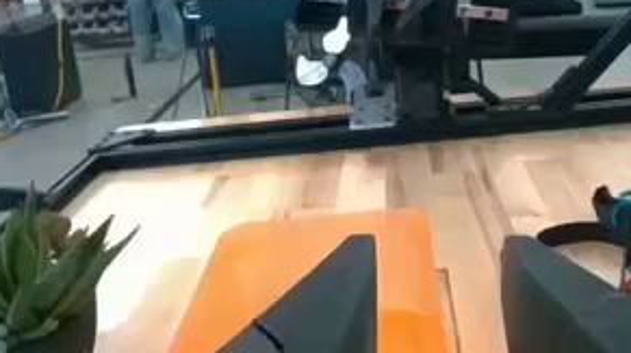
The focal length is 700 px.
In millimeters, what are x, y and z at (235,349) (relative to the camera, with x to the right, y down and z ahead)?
(-8, 17, 70)

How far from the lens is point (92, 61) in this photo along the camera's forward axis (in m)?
3.83

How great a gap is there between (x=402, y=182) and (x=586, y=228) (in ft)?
0.42

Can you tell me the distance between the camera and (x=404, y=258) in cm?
38.6

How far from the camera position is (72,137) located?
116.35 inches

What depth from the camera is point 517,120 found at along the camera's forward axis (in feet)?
1.93

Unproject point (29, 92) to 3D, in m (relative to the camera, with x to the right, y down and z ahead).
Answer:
(-1.342, -0.404, 3.417)

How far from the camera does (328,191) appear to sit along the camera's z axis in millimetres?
483

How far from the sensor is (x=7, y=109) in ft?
11.05

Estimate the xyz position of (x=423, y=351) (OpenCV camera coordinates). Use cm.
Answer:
(4.9, 7.9, 31.8)

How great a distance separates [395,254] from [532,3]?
672mm

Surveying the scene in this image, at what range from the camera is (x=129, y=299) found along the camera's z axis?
0.42 metres

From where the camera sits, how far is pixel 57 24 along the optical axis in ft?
11.39

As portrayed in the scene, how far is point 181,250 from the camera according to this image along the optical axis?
45.1cm
